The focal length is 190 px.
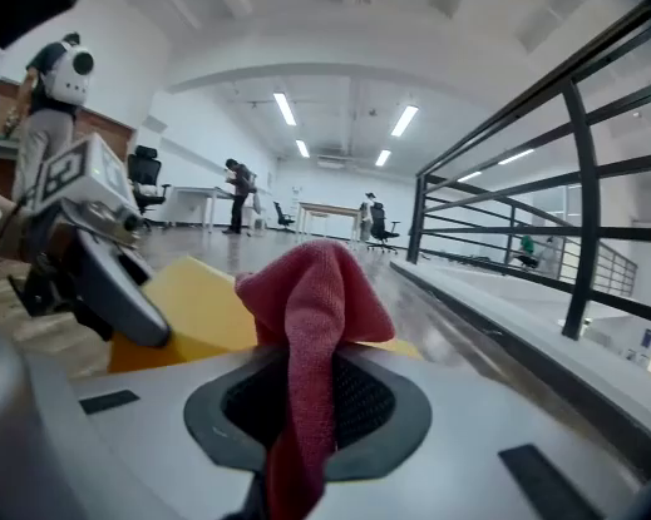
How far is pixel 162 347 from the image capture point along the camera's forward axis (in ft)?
0.352

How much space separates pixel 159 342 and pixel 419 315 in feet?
2.792

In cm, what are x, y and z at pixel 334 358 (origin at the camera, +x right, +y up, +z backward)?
(0.4, -4.6, -8.4)

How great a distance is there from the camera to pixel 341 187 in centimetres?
569.3

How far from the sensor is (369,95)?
3113mm

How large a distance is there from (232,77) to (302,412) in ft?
10.071

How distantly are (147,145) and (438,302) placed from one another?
3.807m

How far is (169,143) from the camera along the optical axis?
7.267 ft

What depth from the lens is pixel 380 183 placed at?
18.456ft

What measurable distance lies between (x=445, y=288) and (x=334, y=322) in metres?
1.103

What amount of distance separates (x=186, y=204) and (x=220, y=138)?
1704 mm

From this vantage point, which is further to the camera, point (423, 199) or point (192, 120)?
point (192, 120)

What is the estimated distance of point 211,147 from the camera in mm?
3211

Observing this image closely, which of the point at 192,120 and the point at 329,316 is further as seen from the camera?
the point at 192,120

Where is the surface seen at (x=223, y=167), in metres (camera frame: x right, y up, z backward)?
(-2.413, 2.202, -3.831)

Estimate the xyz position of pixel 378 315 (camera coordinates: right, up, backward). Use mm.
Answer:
(29, -30, -102)

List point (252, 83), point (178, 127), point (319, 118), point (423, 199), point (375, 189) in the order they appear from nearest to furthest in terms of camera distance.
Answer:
1. point (423, 199)
2. point (178, 127)
3. point (252, 83)
4. point (319, 118)
5. point (375, 189)

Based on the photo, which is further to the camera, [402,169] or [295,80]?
[402,169]

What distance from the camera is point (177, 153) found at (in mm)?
2454

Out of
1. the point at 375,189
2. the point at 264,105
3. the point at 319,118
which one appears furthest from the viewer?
the point at 375,189

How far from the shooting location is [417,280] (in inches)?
50.37

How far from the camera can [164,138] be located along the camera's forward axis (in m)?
2.077

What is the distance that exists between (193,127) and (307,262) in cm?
421.1
